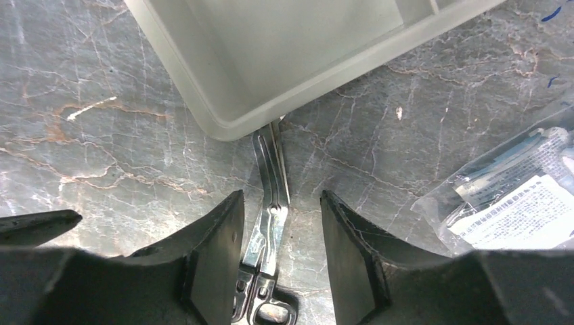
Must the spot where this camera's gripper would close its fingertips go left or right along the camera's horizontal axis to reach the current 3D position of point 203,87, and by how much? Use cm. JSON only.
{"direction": "left", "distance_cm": 2.8}

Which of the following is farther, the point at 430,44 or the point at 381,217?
the point at 381,217

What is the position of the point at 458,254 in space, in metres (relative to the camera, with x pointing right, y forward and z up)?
(0.090, 0.151, -0.048)

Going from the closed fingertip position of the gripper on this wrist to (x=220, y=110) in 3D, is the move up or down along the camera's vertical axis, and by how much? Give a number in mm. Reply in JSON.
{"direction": "up", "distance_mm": 37}

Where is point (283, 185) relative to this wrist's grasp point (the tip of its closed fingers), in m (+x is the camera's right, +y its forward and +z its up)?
(0.001, 0.003, 0.005)

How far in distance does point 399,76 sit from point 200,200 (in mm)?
119

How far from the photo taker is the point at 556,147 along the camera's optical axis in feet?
0.398

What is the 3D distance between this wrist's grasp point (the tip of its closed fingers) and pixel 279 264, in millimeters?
48

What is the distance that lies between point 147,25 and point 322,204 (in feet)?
0.336

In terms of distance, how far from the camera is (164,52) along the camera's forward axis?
0.338ft

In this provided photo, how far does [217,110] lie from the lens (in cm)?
10.9

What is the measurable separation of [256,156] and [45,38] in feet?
0.390

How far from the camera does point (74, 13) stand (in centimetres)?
13.7

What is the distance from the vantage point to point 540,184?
0.398 feet

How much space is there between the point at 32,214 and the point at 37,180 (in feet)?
0.251

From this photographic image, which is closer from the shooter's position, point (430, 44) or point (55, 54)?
point (430, 44)

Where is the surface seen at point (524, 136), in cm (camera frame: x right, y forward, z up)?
(10.5, 12.7, 1.2)

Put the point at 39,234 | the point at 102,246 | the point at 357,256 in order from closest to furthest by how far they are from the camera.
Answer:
the point at 357,256
the point at 39,234
the point at 102,246

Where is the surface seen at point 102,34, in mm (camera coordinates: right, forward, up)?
(-87, 138, 61)

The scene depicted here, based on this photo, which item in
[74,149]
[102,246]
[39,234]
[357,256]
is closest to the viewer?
[357,256]

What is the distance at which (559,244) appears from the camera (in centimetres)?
13.5

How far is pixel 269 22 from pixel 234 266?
0.103 metres

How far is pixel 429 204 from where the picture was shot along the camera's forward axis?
5.76 inches

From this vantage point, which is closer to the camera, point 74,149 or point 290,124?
point 290,124

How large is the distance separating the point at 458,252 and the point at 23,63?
9.58 inches

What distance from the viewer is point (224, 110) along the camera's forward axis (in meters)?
0.114

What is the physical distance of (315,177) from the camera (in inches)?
5.89
